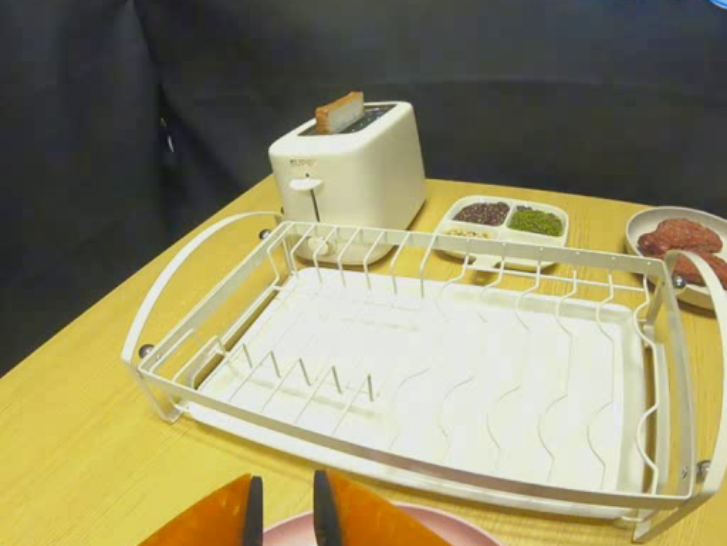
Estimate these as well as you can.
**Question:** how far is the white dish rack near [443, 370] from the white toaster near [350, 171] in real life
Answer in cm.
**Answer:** 25.2 centimeters

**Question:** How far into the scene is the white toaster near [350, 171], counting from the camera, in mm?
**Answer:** 483 millimeters

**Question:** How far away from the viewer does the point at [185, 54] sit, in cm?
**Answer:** 83.8 centimeters

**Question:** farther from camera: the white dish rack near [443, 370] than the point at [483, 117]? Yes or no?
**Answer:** no

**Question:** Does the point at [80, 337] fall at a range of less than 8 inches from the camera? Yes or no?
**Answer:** no

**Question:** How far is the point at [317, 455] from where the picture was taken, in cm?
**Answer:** 31.2 centimeters

